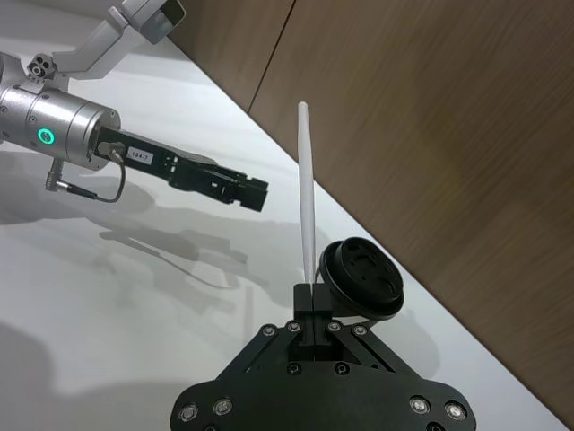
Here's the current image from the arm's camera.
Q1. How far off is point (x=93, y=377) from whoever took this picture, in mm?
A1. 267 millimeters

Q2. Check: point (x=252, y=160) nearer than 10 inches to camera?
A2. no

